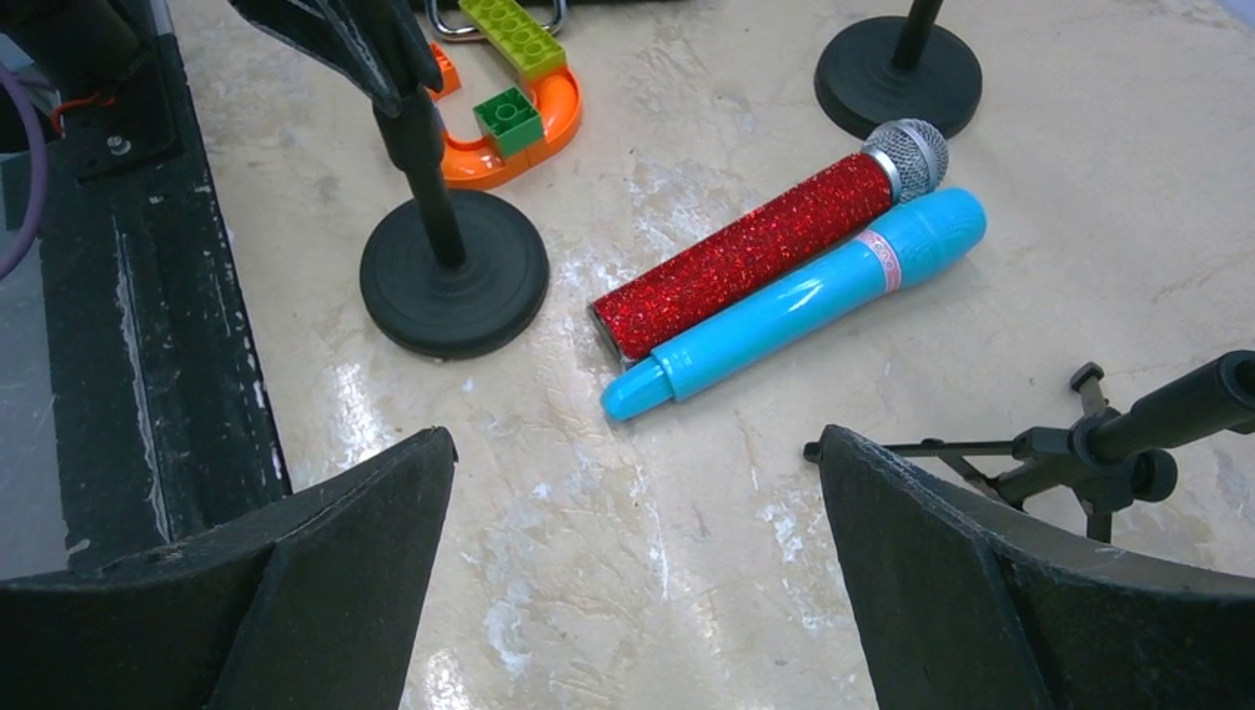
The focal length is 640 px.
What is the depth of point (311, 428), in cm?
36.1
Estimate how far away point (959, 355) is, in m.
0.360
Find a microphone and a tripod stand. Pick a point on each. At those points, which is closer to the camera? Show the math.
Microphone: pixel (930, 230), depth ≈ 34.8 cm
Tripod stand: pixel (1104, 457), depth ≈ 23.5 cm
Comparison: 23.5 < 34.8
Answer: tripod stand
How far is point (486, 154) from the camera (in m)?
0.421
